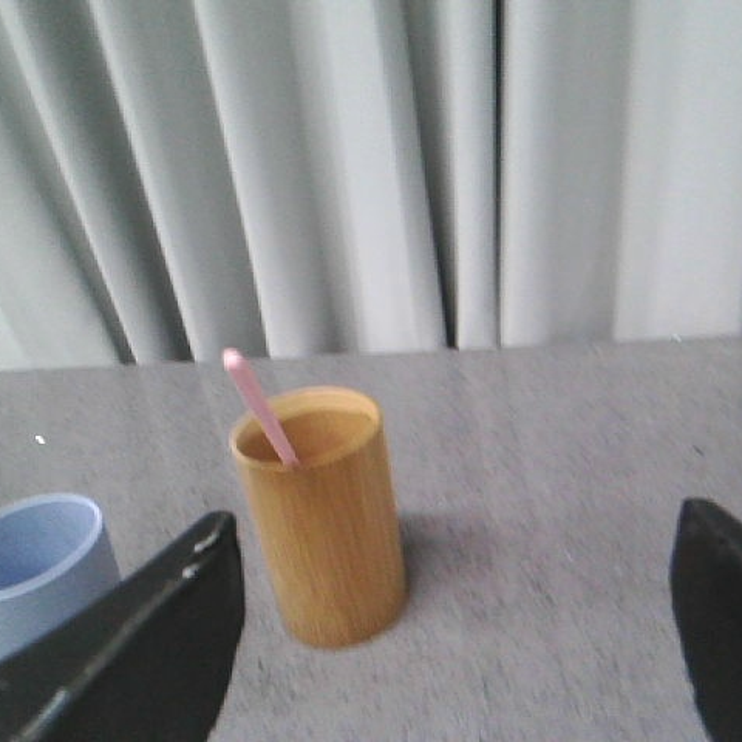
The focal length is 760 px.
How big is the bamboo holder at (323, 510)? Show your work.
True size ≈ 14.9 cm
Opposite edges: (294, 391), (367, 635)
Apparent size = √((367 - 294)² + (635 - 391)²) = 255 px
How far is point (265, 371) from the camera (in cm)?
77.1
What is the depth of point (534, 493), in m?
0.56
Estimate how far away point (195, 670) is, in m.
0.09
